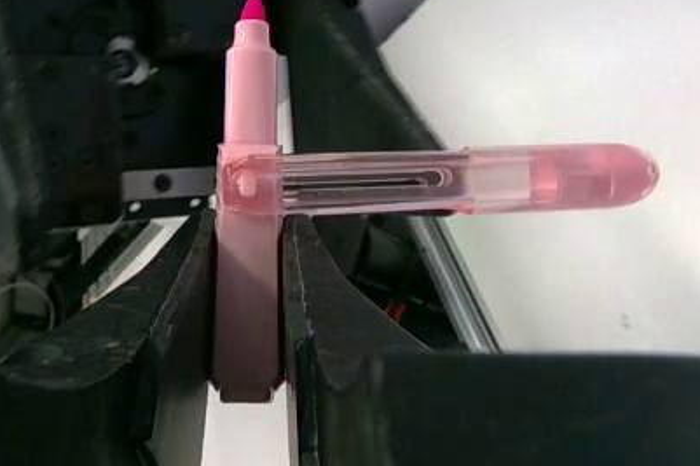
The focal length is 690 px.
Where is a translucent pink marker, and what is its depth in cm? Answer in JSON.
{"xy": [538, 178], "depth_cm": 13.2}
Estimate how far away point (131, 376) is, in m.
0.065
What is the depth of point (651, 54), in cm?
50.3
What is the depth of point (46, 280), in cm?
281.4
